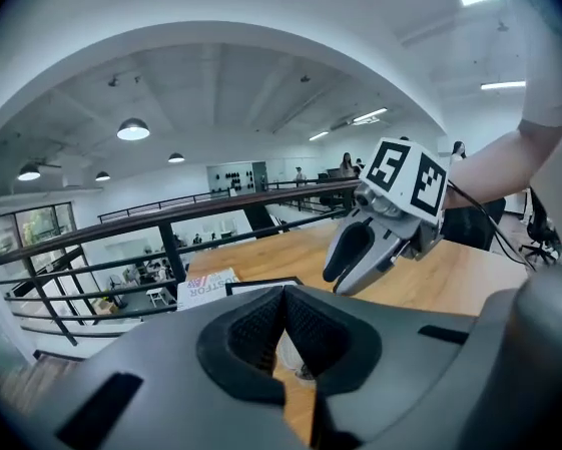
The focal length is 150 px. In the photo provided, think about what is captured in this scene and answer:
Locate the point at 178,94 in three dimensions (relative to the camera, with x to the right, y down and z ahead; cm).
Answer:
(-267.5, -335.8, 267.4)

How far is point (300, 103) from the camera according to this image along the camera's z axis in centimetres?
414.8

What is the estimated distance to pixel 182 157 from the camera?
4.575m

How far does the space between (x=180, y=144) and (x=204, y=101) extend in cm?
247.4

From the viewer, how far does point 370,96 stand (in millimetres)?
3368

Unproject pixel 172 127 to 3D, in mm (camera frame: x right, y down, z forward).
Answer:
(-3942, -3479, 4155)

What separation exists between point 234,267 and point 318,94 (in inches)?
196.33

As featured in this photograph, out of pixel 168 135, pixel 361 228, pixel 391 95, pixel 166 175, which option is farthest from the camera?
pixel 166 175

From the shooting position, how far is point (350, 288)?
0.159 meters

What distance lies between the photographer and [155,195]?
17.810 ft

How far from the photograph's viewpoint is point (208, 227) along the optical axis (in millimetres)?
6734

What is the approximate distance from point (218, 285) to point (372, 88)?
5.487 metres

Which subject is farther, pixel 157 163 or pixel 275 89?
pixel 157 163

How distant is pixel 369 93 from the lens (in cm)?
320.5

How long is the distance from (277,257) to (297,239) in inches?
8.25

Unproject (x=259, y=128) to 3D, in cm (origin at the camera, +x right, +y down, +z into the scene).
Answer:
(-95.4, -437.2, 608.8)

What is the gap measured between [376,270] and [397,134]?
22.098 feet

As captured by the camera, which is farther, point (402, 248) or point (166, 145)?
point (166, 145)

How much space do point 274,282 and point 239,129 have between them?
700.3 cm

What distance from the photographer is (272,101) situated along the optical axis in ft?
13.022

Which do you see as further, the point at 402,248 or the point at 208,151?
the point at 208,151

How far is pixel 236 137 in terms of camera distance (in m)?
5.842

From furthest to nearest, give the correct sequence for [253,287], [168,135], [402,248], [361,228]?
1. [168,135]
2. [253,287]
3. [361,228]
4. [402,248]
